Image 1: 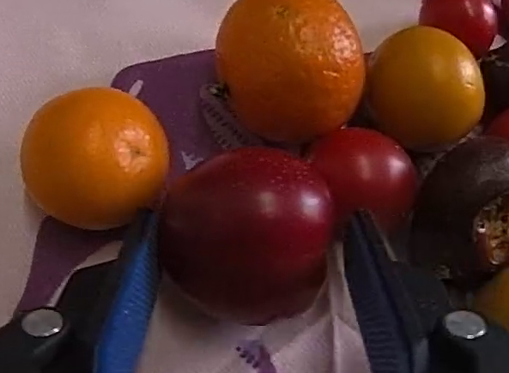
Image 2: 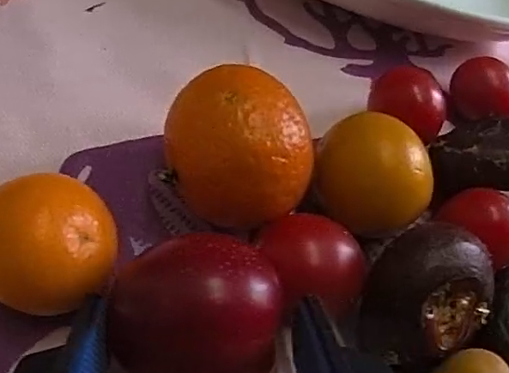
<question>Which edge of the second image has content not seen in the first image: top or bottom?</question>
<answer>top</answer>
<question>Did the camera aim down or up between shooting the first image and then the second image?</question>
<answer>up</answer>
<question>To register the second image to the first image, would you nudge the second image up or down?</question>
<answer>up</answer>
